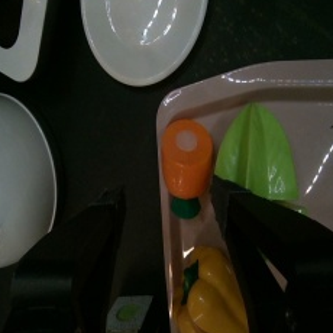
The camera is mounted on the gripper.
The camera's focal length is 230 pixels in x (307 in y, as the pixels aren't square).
How much jaw opening does the carrot seen at (x=188, y=159) require?
3.3 cm.
Range to the tray seen at (x=304, y=90)?
14.4 cm.
